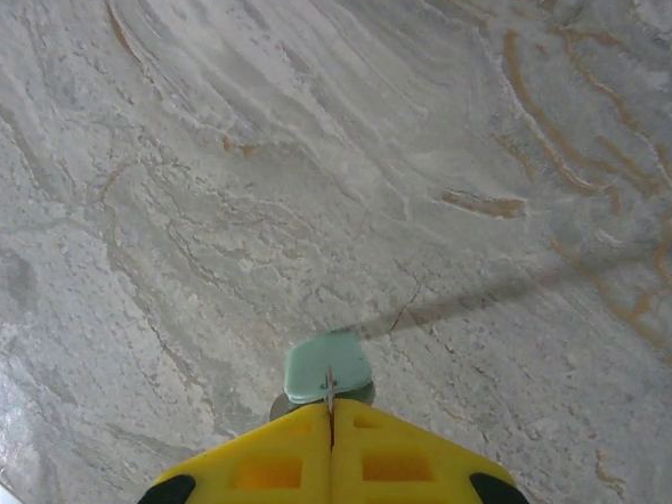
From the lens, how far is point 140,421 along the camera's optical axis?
0.534 feet

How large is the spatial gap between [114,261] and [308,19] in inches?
4.23

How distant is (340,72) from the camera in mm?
140

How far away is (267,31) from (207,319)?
9.9cm

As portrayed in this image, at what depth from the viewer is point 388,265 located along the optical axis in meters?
0.14

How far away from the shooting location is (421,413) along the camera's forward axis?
14.2 cm

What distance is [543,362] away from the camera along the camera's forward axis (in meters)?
0.13

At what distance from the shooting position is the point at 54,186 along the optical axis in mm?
163

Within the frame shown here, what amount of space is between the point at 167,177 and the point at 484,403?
0.423 ft

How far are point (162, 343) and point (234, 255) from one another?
1.70 inches

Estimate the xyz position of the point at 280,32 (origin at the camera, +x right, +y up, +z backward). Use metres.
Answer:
(-0.018, 0.071, -0.143)

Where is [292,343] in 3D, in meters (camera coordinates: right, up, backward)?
(-0.015, -0.031, -0.149)

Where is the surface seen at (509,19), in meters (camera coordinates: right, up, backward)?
(0.050, 0.067, -0.130)

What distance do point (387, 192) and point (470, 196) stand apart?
0.03 meters

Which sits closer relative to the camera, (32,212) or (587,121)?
(587,121)

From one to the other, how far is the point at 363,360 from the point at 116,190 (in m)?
0.11

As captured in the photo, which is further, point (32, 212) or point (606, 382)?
point (32, 212)

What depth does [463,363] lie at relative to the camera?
13.9 centimetres

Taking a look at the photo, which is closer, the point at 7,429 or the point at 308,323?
the point at 308,323

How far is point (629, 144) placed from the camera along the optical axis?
126 millimetres

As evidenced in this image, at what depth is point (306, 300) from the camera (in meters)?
0.15
